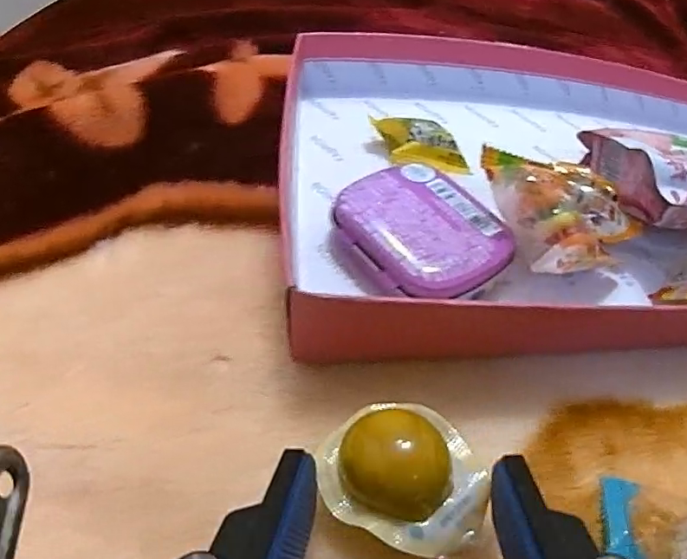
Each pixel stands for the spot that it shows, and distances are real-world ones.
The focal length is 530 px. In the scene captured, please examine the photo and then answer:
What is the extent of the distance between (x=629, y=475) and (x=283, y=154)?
0.15 meters

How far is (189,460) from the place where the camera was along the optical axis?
0.445 feet

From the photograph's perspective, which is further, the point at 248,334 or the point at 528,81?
the point at 528,81

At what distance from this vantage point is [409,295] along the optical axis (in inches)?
6.37

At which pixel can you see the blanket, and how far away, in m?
(74, 361), 0.156 m

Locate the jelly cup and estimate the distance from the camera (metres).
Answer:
(395, 470), 0.110 metres

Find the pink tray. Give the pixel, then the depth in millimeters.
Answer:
[560,335], 149 millimeters

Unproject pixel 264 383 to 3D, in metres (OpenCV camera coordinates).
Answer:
(-0.024, 0.030, 0.153)

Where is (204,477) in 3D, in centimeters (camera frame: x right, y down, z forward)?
(-3.9, 5.2, 13.3)

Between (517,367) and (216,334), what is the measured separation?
3.79 inches

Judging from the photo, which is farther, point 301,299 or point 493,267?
point 493,267

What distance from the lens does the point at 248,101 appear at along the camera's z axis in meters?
0.25

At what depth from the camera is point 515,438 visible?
143 millimetres

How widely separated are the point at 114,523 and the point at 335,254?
0.11 metres

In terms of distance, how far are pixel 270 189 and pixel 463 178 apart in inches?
3.10

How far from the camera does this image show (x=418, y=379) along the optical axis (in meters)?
0.16

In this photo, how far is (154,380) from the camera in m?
0.15

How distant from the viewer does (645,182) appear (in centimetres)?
17.7

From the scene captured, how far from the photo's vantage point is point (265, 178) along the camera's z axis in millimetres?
215

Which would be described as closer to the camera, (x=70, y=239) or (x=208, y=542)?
(x=208, y=542)
